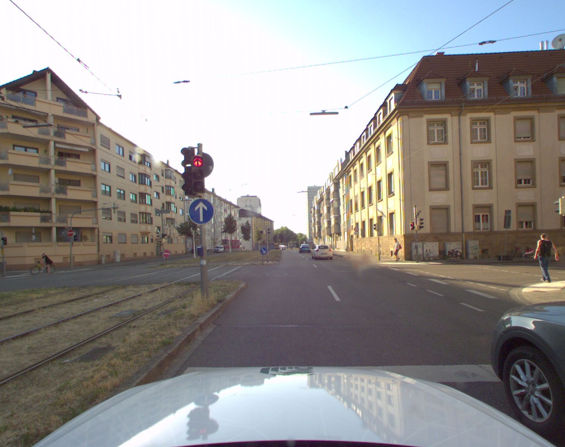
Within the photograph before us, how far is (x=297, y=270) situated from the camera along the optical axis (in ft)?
60.0

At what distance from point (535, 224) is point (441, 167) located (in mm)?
8370

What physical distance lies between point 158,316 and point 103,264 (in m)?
34.0

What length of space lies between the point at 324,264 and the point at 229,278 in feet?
36.8

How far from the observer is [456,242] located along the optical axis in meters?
24.4

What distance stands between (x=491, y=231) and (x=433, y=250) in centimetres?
467

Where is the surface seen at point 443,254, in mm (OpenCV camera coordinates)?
(12423, 2387, 24759)

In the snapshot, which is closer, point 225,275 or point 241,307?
point 241,307

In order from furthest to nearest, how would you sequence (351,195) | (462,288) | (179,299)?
(351,195)
(462,288)
(179,299)

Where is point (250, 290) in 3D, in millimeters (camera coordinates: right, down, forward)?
(-1024, 2186, 10517)

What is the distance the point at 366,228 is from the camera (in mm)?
36419

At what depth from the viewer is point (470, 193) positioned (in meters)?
25.0

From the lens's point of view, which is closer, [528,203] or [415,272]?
[415,272]

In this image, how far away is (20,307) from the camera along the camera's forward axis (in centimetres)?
842

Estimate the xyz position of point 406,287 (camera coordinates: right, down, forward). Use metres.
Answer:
(4.19, 2.14, 10.81)

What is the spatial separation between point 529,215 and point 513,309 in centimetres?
2787

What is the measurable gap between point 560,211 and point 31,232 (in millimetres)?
39796

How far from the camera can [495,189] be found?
82.0 feet

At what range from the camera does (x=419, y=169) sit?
2519 cm

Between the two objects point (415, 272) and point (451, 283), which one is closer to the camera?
point (451, 283)

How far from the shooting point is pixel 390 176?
28.7m

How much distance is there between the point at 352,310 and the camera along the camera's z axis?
283 inches

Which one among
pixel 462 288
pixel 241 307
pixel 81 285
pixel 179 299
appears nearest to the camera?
pixel 241 307
